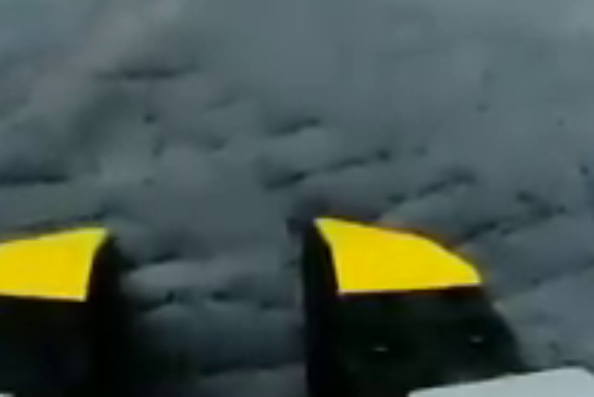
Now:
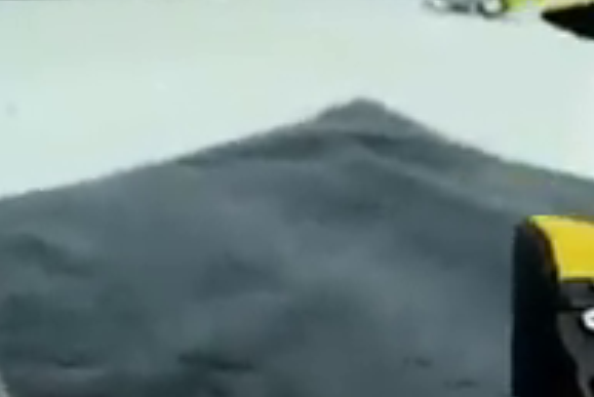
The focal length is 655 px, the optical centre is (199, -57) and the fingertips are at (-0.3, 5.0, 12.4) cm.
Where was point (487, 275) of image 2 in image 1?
out of view
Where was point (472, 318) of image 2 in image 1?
out of view
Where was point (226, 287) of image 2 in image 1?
out of view
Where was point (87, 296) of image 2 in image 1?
[1, 44]
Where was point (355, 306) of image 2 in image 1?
out of view
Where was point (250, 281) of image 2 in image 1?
out of view
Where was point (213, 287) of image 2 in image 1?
out of view
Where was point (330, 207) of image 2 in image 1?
out of view
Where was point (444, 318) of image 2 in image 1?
out of view
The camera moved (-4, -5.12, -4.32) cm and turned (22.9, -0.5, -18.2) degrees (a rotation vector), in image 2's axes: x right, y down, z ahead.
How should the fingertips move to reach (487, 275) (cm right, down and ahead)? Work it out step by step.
Match in image 1: out of view, so can't triangulate
Estimated depth: about 24.6 cm
Right of the camera: about 13.0 cm
Down from the camera: about 14.9 cm
Offset = (right, down, depth) - fingertips = (13.0, 14.9, 24.6) - (-0.3, 5.0, 12.4) = (13.3, 9.9, 12.2) cm
Between the fingers? no
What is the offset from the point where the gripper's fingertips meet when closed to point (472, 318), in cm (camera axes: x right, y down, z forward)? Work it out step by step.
Match in image 1: out of view, so can't triangulate
Estimated depth: about 21.5 cm
Right of the camera: about 11.0 cm
Down from the camera: about 15.1 cm
Offset = (right, down, depth) - fingertips = (11.0, 15.1, 21.5) - (-0.3, 5.0, 12.4) = (11.3, 10.1, 9.1) cm
Between the fingers? no
